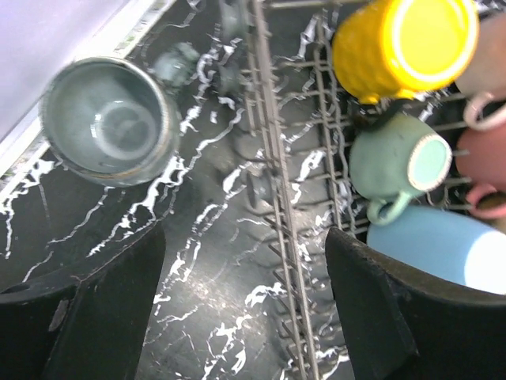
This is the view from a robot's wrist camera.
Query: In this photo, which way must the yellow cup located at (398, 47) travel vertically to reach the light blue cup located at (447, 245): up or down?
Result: Down
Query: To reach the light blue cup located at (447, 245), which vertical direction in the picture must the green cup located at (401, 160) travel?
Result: Down
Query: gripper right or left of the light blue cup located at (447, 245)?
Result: Left
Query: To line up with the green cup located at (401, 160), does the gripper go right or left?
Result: Right
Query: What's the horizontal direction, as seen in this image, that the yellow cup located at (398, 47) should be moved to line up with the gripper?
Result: Left
